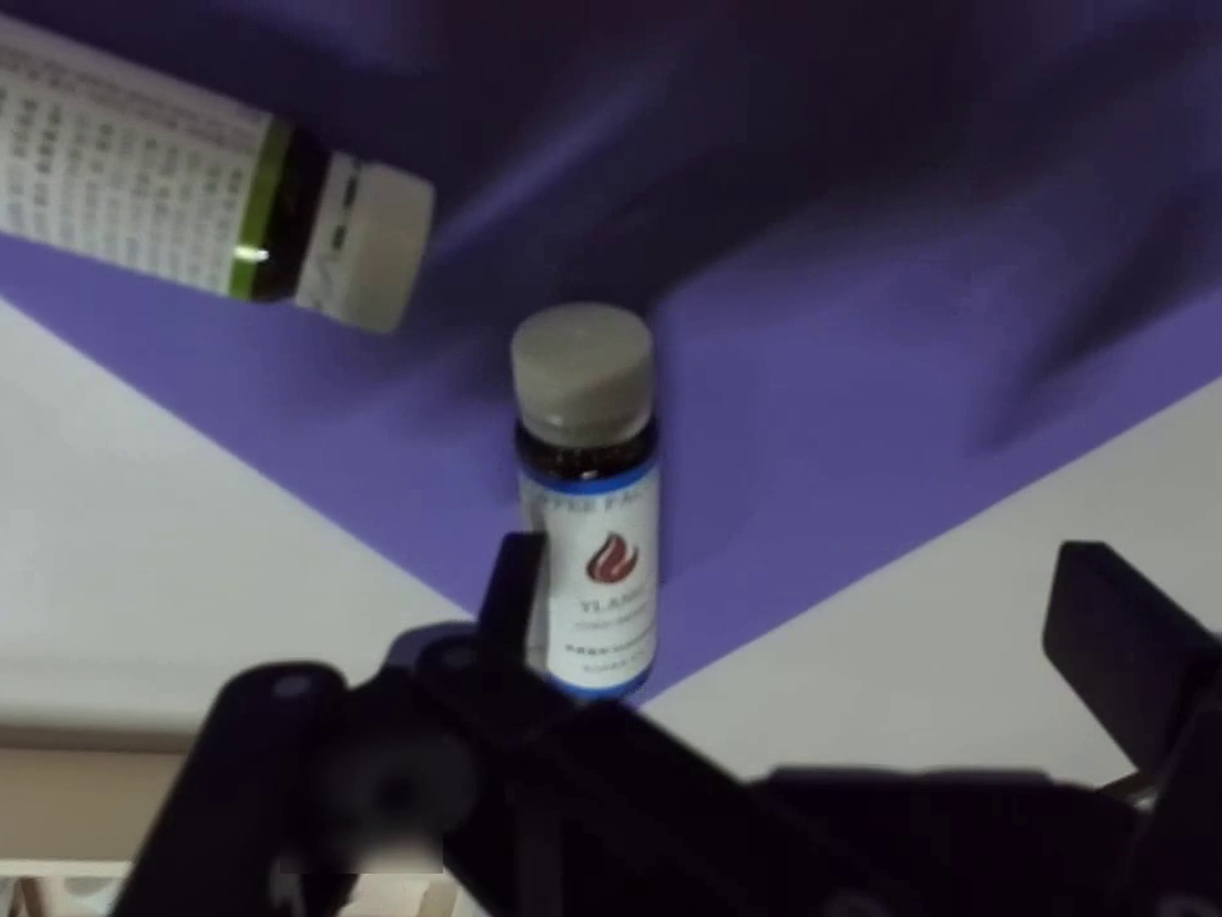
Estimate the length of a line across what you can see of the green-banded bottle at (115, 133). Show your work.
Real span ≈ 2.5 cm
Endpoints: (80, 255), (135, 65)
Span in pixels = √((135 − 80)² + (255 − 65)²) = 198 px
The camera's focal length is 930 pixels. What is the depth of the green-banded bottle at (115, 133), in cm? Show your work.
Distance from the camera = focal length × real span / span in pixels = 930 × 2.5 / 198 = 11.7 cm
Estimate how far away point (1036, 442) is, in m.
0.20
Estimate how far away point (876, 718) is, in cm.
25.4
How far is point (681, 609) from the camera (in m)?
0.21
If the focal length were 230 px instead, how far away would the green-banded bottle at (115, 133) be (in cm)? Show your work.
Distance from the camera = focal length × real span / span in pixels = 230 × 2.5 / 198 = 2.9 cm
